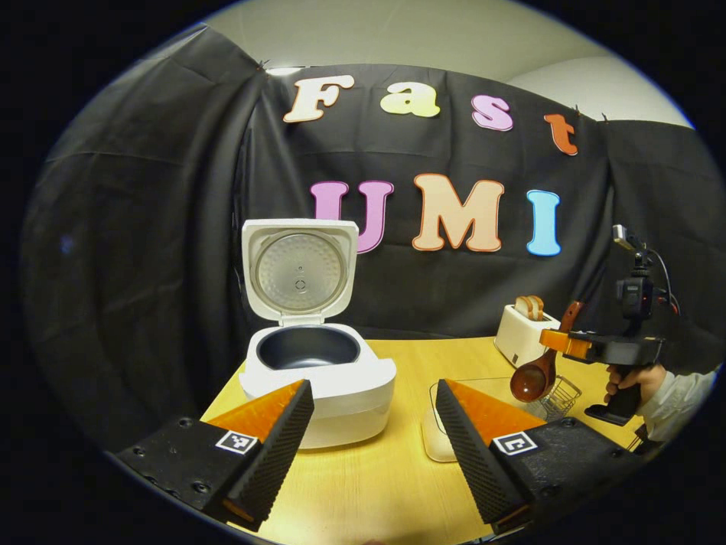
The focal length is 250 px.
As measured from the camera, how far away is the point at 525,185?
68.7 centimetres

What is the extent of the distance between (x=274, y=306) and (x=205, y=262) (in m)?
0.366

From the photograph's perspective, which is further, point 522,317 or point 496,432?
point 522,317

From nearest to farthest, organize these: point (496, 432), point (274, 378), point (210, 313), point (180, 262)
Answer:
1. point (496, 432)
2. point (274, 378)
3. point (180, 262)
4. point (210, 313)

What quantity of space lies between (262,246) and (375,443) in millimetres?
457

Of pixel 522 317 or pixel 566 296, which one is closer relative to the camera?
pixel 522 317

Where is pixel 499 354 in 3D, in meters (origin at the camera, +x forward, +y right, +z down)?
(0.609, 0.403, 0.278)

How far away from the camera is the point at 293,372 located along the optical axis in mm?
294

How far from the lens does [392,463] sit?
0.272 m

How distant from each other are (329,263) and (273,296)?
14.3 cm

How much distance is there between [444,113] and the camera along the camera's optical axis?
2.223ft

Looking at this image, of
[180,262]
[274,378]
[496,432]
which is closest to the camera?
[496,432]

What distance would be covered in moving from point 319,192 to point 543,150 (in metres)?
0.888

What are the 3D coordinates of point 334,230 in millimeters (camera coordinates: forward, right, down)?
(467, -55, -92)

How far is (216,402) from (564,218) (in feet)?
4.099

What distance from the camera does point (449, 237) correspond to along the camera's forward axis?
77.6 cm

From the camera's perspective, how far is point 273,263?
18.33 inches

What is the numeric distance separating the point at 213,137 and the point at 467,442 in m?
0.946

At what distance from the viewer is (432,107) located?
0.686 metres

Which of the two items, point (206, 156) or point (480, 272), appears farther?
point (480, 272)

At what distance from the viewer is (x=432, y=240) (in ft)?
2.586

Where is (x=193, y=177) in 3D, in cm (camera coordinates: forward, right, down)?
(53.2, -49.5, -31.2)

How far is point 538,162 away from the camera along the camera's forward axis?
0.652 meters
